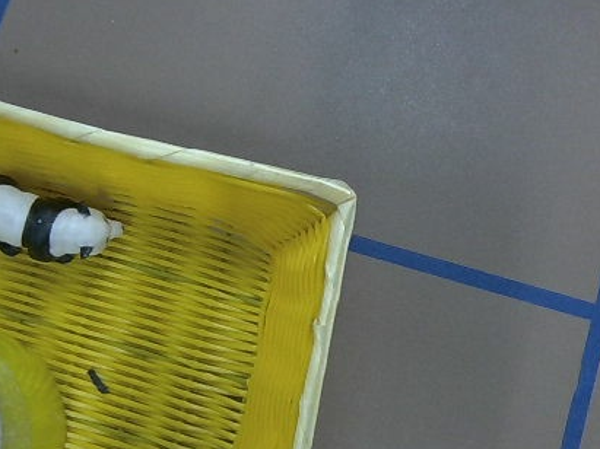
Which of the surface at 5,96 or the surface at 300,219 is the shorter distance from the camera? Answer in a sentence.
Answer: Comparing the surface at 5,96 and the surface at 300,219, the smaller distance from the camera belongs to the surface at 300,219.
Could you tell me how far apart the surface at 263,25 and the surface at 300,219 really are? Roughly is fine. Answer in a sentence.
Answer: The distance of the surface at 263,25 from the surface at 300,219 is about 0.15 m.
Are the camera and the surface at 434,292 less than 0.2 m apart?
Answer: No
